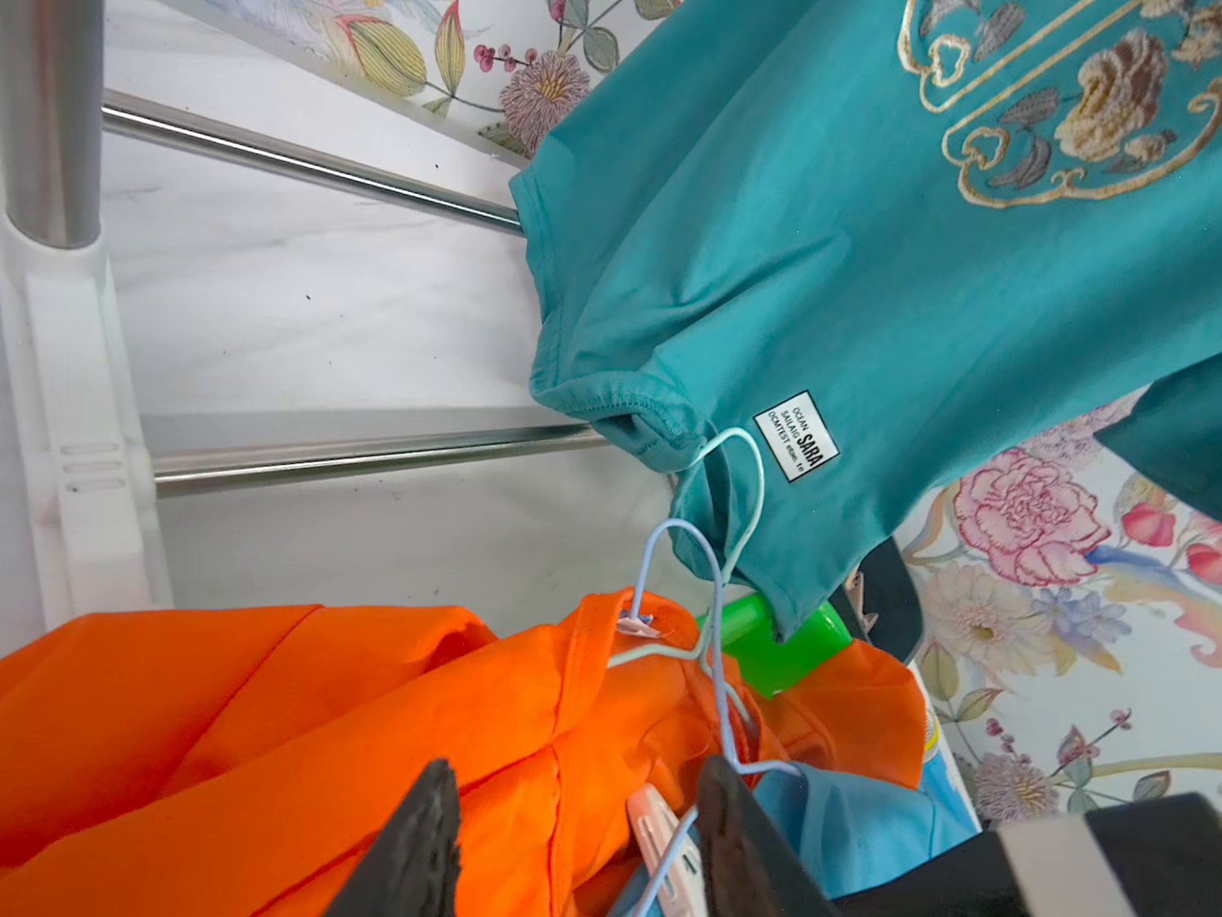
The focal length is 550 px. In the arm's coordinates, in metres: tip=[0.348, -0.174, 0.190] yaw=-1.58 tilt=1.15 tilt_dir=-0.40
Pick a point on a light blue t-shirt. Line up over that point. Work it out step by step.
Light blue t-shirt: at (886, 230)
Spot straight below the gripper: (286, 811)
Error right in the image ≈ 0.199 m
Error up in the image ≈ 0.272 m
Image right, in the arm's axes = (cos(yaw), sin(yaw)) = (cos(-1.58), sin(-1.58)) = (-0.009, -1.000)
Image up, in the arm's axes = (-sin(yaw), cos(yaw)) = (1.000, -0.009)
Move = error right × image right + error up × image up = 0.199 × (-0.009, -1.000) + 0.272 × (1.000, -0.009) = (0.270, -0.201) m
New position = tip + move = (0.348, -0.174) + (0.270, -0.201) = (0.618, -0.375) m
Length of the move = √(0.270² + (-0.201)²) = 0.337 m
Lined up before moving (within 0.02 m)? 0.337 ≥ 0.02, so no
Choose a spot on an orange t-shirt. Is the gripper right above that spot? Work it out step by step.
Orange t-shirt: at (155, 710)
Spot straight below the gripper: (286, 811)
Error right in the image ≈ -0.057 m
Error up in the image ≈ 0.018 m
Image right, in the arm's axes = (cos(yaw), sin(yaw)) = (cos(-1.58), sin(-1.58)) = (-0.009, -1.000)
Image up, in the arm's axes = (-sin(yaw), cos(yaw)) = (1.000, -0.009)
Move = error right × image right + error up × image up = -0.057 × (-0.009, -1.000) + 0.018 × (1.000, -0.009) = (0.019, 0.057) m
New position = tip + move = (0.348, -0.174) + (0.019, 0.057) = (0.367, -0.117) m
Length of the move = √(0.019² + 0.057²) = 0.060 m
Lined up (within 0.02 m)? 0.060 ≥ 0.02, so no
